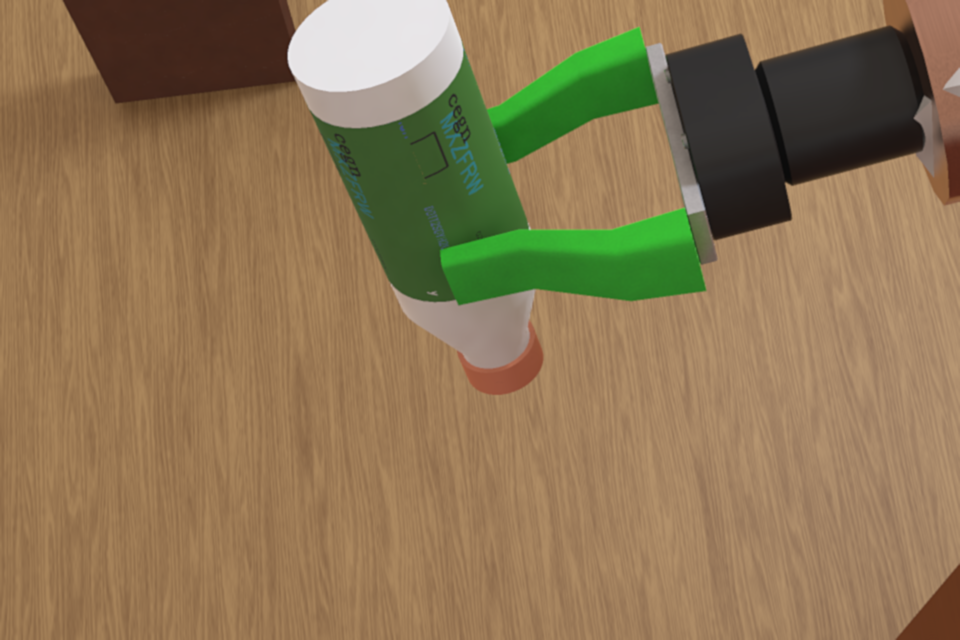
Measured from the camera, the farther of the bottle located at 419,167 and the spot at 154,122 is the spot at 154,122.
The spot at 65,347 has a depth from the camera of 1.76 meters.
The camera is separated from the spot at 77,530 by 1.69 meters.
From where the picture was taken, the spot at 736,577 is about 1.64 meters away.
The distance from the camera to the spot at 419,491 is 1.69 meters.
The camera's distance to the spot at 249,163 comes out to 1.82 meters.
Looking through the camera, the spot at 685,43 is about 1.85 meters away.
